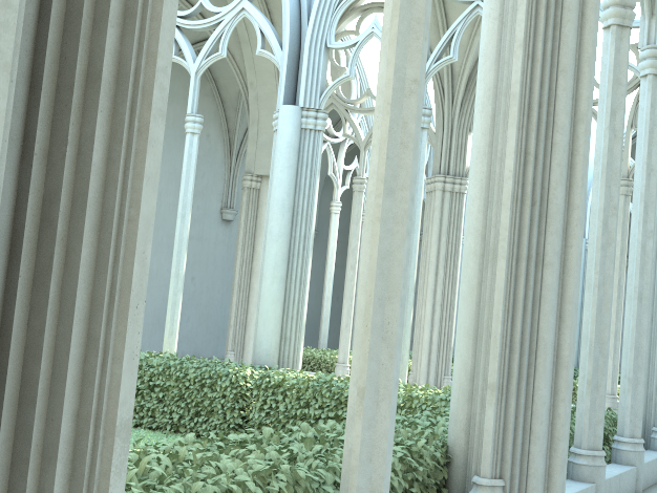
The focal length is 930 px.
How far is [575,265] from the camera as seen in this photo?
194 inches

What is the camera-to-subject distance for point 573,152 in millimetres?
4986

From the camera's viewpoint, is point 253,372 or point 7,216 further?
point 253,372

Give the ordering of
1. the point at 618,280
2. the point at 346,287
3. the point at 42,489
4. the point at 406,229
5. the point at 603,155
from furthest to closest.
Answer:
1. the point at 346,287
2. the point at 618,280
3. the point at 603,155
4. the point at 406,229
5. the point at 42,489

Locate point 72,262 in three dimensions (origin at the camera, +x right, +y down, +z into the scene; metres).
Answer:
(-0.52, 0.03, 1.93)

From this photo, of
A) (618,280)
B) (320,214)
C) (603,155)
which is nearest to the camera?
(603,155)

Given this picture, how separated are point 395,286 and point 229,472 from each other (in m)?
1.06

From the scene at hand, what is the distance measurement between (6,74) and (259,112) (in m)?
15.8

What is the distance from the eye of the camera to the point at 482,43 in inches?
208

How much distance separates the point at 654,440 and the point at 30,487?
7.83 m

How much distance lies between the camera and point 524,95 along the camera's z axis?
193 inches

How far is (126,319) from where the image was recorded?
76.3 inches

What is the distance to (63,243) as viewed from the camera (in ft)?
6.35

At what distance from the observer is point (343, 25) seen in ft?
55.7

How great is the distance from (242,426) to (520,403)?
233 inches

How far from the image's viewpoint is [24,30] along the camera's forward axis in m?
1.93

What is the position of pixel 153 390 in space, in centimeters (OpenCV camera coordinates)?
(-205, 169, 1101)

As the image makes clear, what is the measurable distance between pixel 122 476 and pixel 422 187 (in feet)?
29.1

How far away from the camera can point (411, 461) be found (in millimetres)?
4845

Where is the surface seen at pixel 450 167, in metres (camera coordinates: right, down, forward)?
(2.03, -1.31, 15.34)

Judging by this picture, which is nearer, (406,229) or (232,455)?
(406,229)

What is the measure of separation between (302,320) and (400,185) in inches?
302

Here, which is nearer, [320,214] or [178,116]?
[178,116]
